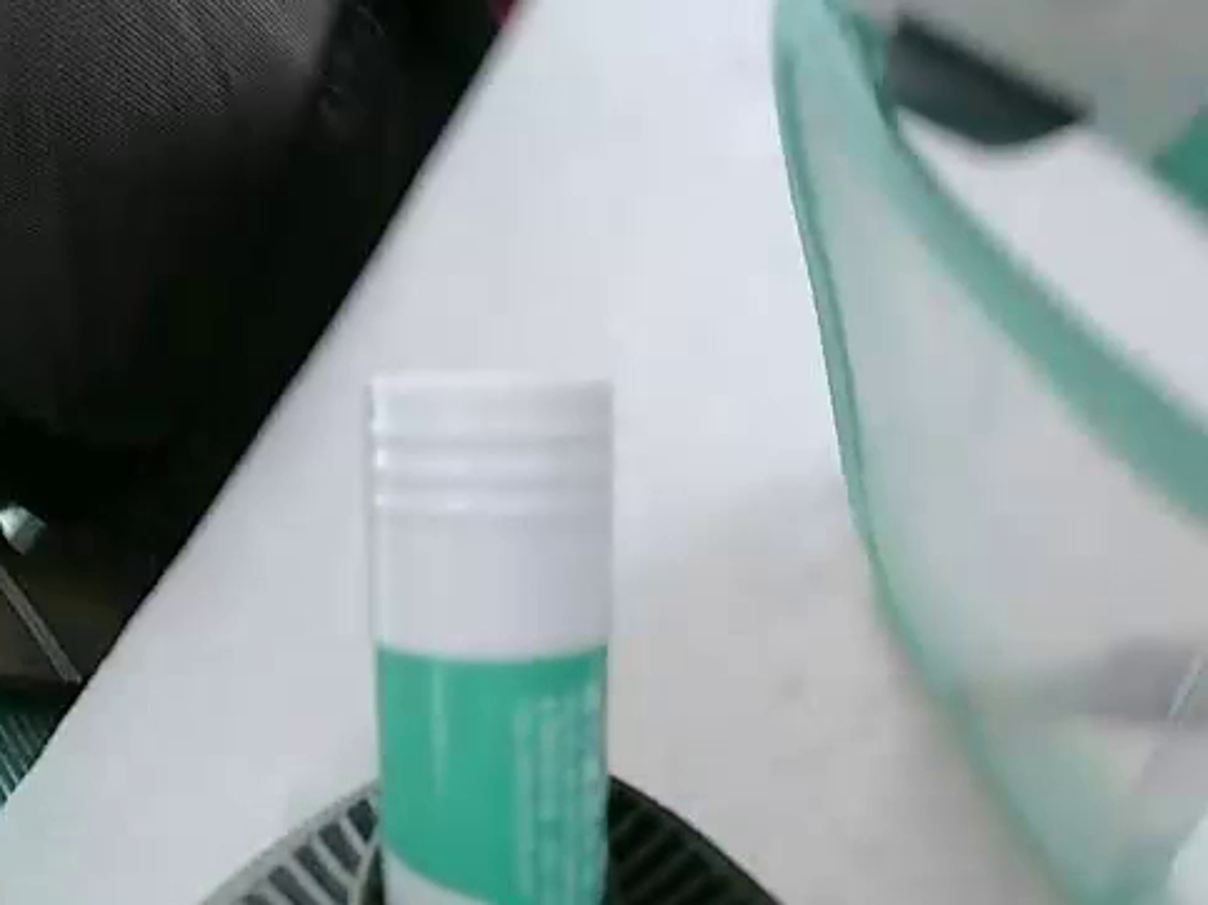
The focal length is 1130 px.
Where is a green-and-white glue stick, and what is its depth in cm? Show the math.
Location: (491, 571)
Endpoints: (381, 785), (606, 785)
Size in the image = 606 − 381 = 225 px
True size ≈ 2.1 cm
Depth = focal length × true size ÷ size in the image = 1130 × 2.1 ÷ 225 = 10.5 cm
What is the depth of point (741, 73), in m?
0.41
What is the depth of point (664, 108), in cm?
42.1
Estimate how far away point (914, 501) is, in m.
0.34
